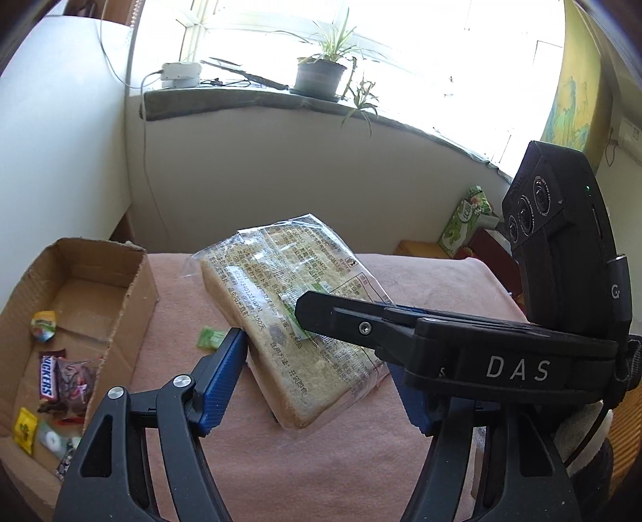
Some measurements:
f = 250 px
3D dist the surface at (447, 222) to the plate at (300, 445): Can't see any plate
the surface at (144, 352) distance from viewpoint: 18.7 cm
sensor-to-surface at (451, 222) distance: 93.9 cm
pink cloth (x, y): (340, 461)
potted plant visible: Yes
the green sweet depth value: 22.1 cm
